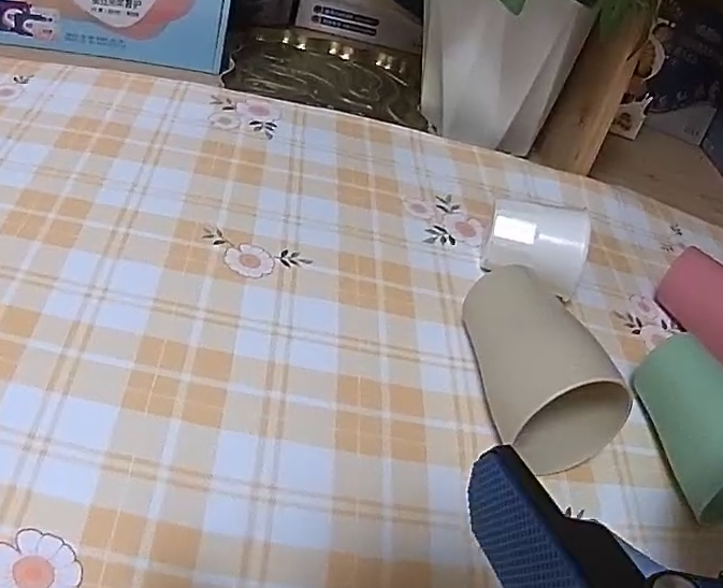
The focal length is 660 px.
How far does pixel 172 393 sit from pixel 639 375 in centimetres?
28.7

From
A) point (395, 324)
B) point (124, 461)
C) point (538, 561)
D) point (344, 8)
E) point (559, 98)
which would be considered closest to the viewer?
point (538, 561)

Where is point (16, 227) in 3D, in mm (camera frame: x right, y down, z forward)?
(-206, -40, 359)

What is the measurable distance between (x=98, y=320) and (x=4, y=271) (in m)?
0.066

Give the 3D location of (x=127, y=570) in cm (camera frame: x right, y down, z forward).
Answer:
(-8.9, 11.4, 24.0)

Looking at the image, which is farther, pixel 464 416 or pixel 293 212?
pixel 293 212

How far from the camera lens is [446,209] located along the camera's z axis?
1.666ft

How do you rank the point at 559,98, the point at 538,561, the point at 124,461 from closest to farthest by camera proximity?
the point at 538,561 → the point at 124,461 → the point at 559,98

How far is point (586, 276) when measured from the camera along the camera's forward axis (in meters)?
0.498

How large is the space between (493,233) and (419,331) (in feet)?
0.293

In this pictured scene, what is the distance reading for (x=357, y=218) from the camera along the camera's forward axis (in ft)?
1.522

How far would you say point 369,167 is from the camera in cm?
52.1

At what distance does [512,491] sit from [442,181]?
45.0 cm

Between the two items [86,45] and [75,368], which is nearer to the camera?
[75,368]

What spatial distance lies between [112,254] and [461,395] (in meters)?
0.218

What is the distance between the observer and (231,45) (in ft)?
2.224

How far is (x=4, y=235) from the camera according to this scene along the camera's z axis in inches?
13.83

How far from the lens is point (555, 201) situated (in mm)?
568

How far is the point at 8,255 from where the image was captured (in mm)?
341

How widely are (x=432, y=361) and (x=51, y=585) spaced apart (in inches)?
9.36

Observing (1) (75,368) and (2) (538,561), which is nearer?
(2) (538,561)

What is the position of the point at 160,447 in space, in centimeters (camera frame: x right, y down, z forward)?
(-9.0, 7.1, 28.8)

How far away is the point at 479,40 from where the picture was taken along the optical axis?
54.6 centimetres
